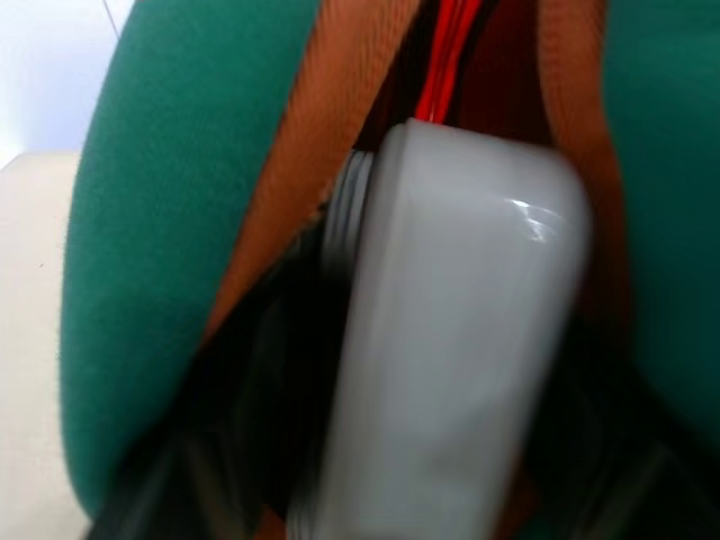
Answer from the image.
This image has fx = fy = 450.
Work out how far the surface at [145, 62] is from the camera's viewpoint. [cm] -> 5.3 cm
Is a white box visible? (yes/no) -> yes
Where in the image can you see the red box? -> I can't see the red box here.
